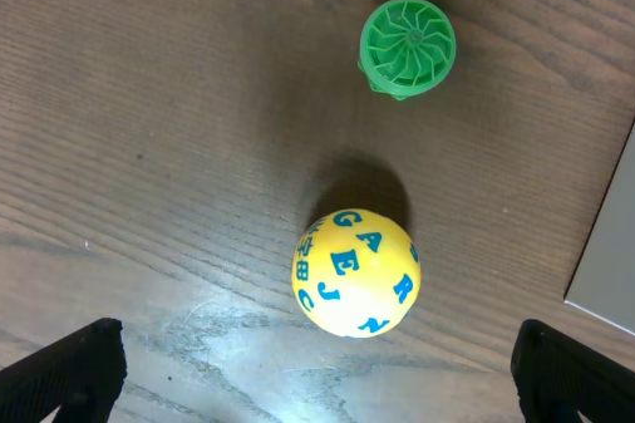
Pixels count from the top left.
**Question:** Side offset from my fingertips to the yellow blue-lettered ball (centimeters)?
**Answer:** right 2.0 centimetres

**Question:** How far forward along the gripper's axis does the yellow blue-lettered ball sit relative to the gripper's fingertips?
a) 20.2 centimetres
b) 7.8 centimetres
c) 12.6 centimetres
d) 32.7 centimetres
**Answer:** b

